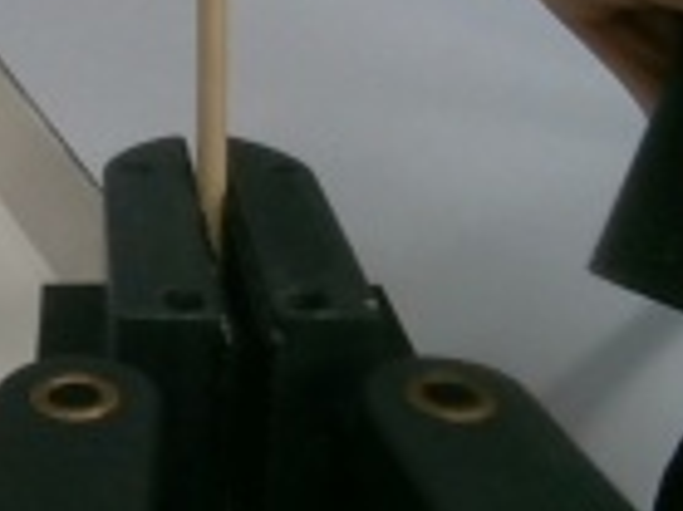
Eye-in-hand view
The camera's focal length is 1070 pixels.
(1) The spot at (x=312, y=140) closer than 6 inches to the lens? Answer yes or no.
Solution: No.
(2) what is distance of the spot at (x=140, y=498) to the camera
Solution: 2.4 inches.
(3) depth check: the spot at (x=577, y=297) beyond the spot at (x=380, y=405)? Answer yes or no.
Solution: Yes.
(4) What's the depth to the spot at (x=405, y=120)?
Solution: 12.2 inches.
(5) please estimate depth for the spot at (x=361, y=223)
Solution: 10.6 inches.
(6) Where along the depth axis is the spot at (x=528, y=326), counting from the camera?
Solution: 10.9 inches.
